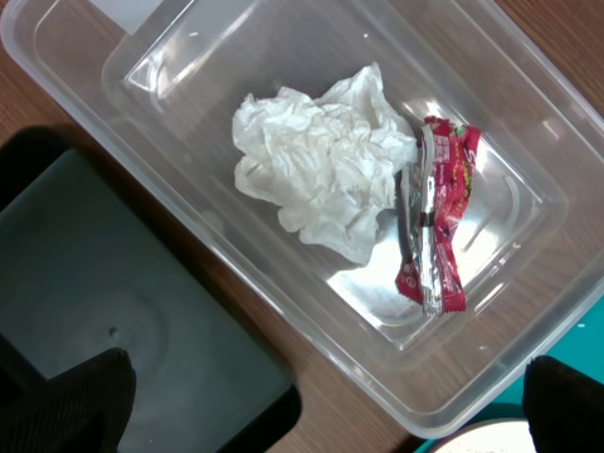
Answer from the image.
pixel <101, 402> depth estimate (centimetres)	8.5
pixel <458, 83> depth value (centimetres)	29.1
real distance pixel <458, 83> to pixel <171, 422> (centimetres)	34.3
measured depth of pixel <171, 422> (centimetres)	33.2
